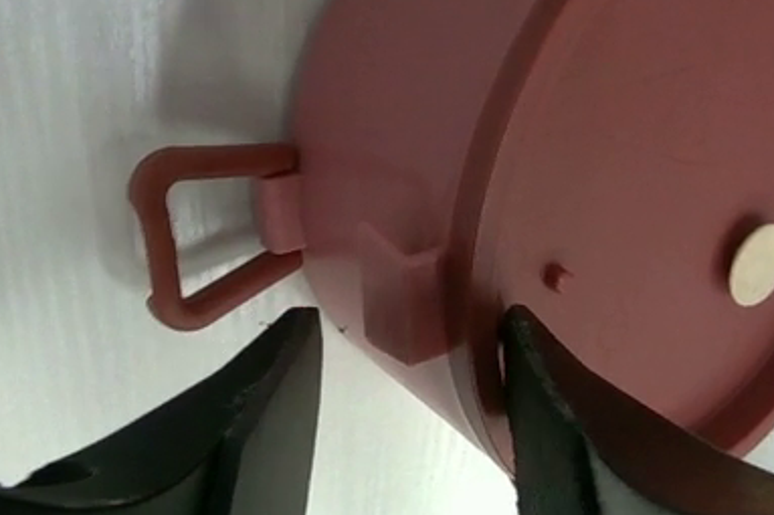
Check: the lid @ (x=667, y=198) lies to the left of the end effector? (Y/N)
N
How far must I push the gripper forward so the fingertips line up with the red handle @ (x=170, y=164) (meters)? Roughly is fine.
Around 0.03 meters forward.
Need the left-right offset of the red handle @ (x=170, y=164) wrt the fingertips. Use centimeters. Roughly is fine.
5 centimeters left.
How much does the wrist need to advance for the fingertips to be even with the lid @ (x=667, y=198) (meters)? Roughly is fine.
0.03 meters or so.
